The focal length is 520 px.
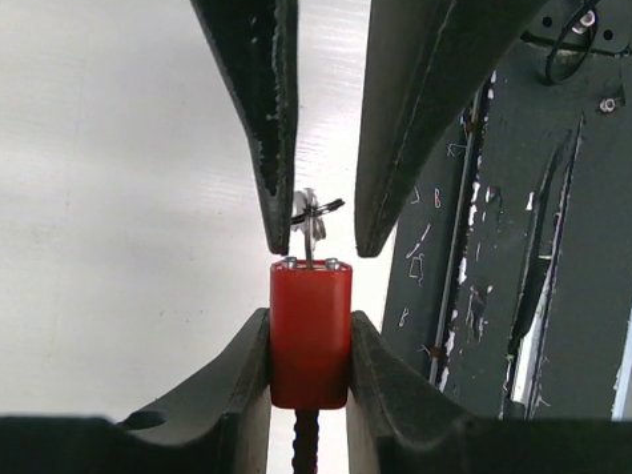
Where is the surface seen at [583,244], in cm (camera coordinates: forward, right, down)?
(32.6, 17.0, 0.5)

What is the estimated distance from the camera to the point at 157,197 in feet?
0.984

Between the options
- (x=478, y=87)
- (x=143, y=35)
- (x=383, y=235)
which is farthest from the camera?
(x=143, y=35)

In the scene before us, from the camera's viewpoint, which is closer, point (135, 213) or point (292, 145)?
point (292, 145)

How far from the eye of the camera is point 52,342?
11.73 inches

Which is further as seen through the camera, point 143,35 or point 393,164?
point 143,35

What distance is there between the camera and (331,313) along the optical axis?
11.0cm

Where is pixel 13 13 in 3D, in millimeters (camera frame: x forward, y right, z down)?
(285, -165, -122)

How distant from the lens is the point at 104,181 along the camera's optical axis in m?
0.296

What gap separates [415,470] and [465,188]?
0.300 metres

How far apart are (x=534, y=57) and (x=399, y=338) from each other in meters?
0.194

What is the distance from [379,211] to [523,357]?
259 mm

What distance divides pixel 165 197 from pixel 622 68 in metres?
0.291

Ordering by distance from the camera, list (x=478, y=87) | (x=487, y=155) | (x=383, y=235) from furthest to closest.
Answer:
(x=487, y=155), (x=383, y=235), (x=478, y=87)

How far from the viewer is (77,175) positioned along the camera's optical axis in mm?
294

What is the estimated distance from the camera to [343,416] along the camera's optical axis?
1.054ft

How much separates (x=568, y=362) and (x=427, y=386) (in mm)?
286

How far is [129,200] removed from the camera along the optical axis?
0.298 meters

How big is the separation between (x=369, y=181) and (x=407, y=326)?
23.9cm

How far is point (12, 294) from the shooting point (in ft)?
0.964

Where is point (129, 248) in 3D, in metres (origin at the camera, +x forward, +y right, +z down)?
(0.300, -0.108, 0.007)

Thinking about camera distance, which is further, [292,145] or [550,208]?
[550,208]

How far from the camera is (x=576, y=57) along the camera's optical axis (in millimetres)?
317
